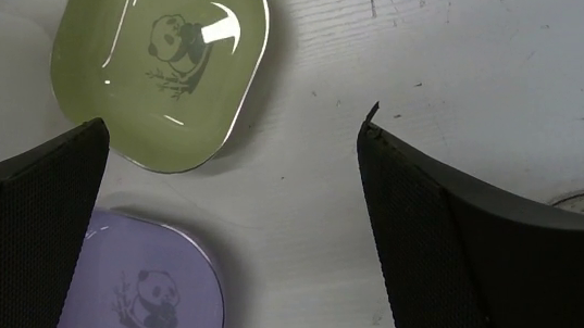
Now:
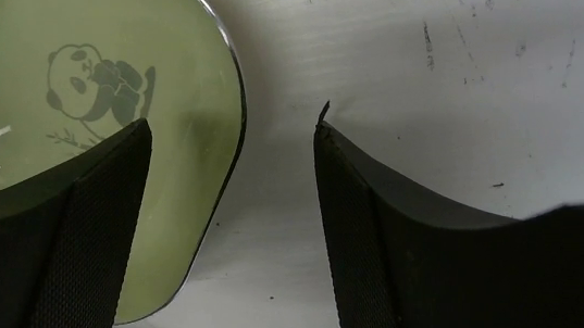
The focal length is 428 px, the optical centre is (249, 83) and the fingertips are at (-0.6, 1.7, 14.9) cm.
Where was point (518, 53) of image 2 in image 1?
[421, 5]
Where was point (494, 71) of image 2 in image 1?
[409, 16]
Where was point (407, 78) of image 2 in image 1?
[361, 24]
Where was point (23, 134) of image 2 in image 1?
[131, 73]
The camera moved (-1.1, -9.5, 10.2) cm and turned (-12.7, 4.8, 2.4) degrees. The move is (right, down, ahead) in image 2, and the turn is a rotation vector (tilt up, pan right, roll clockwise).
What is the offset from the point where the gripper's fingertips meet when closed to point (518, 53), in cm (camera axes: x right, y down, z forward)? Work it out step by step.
In image 1: (421, 5)
Lens distortion: small
Without the rotation = (421, 5) rotated by (12.7, -4.8, -2.4) degrees = (385, -102)
Parallax in y = -102 - 53 = -155 px
Pixels from centre = -102 - 83 = -185 px
Depth = (focal length * move down - pixels from centre * move ahead) / parallax = (428 * (-9.5) - (-185) * 10.2) / (-155) = (-4066 - (-1887)) / (-155) = -2179 / (-155) = 14.1 cm
Right of the camera = (x - centre x) * depth / focal length = (518 - 249) * 14.1 / 428 = 8.9 cm
Down from the camera = (y - centre y) * depth / focal length = (53 - 83) * 14.1 / 428 = -1.0 cm
Offset = (right, down, depth) - fingertips = (8.9, -1.0, 14.1) - (-0.6, 1.7, 14.9) = (9.5, -2.7, -0.8) cm
If I closed now, would that point be between the fingertips? no
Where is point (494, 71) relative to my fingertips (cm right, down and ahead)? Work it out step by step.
In image 1: (409, 16)
Lens distortion: small
Without the rotation = (409, 16) rotated by (12.7, -4.8, -2.4) degrees = (373, -89)
Parallax in y = -89 - 71 = -160 px
Pixels from centre = -89 - 83 = -172 px
Depth = (focal length * move down - pixels from centre * move ahead) / parallax = (428 * (-9.5) - (-172) * 10.2) / (-160) = (-4066 - (-1754.4)) / (-160) = -2311.6 / (-160) = 14.4 cm
Right of the camera = (x - centre x) * depth / focal length = (494 - 249) * 14.4 / 428 = 8.2 cm
Down from the camera = (y - centre y) * depth / focal length = (71 - 83) * 14.4 / 428 = -0.4 cm
Offset = (right, down, depth) - fingertips = (8.2, -0.4, 14.4) - (-0.6, 1.7, 14.9) = (8.8, -2.1, -0.5) cm
If I closed now, would that point be between the fingertips? no
